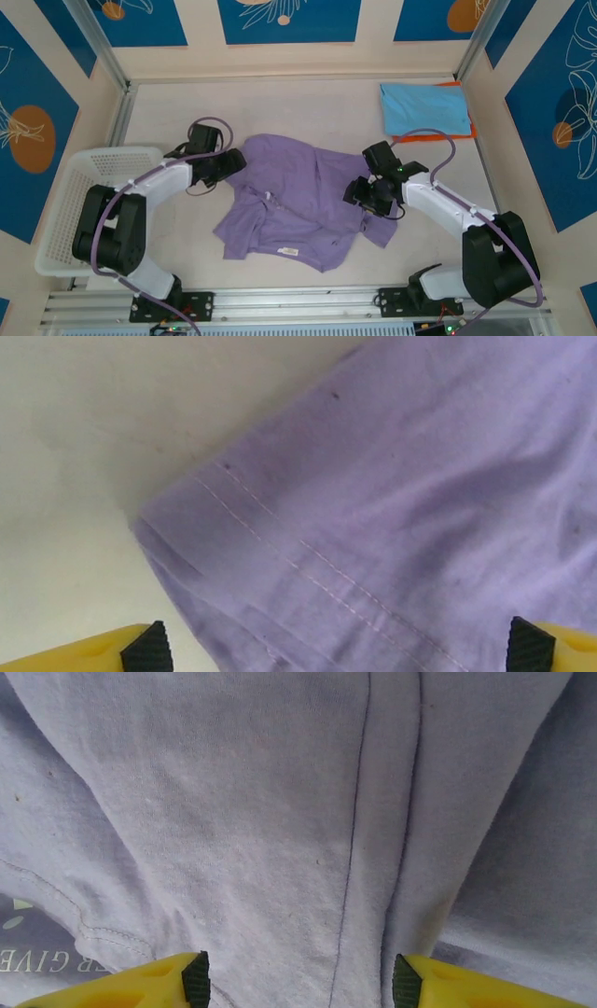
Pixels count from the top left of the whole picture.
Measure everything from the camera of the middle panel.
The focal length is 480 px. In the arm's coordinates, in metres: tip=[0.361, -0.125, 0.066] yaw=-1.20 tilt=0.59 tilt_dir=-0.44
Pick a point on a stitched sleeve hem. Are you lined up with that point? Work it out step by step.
Stitched sleeve hem: pixel (352, 605)
Where the gripper would land: (267, 587)
Error right in the picture ≈ 0.029 m
Error up in the picture ≈ -0.010 m
Picture right, in the arm's axes = (cos(yaw), sin(yaw)) = (cos(-1.20), sin(-1.20)) = (0.362, -0.932)
Picture up, in the arm's axes = (-sin(yaw), cos(yaw)) = (0.932, 0.362)
Move = error right × picture right + error up × picture up = 0.029 × (0.362, -0.932) + (-0.010) × (0.932, 0.362) = (0.001, -0.031) m
New position = tip + move = (0.361, -0.125) + (0.001, -0.031) = (0.362, -0.156) m
Distance to move = √(0.001² + (-0.031)²) = 0.031 m
Lined up (within 0.02 m)? 0.031 ≥ 0.02, so no
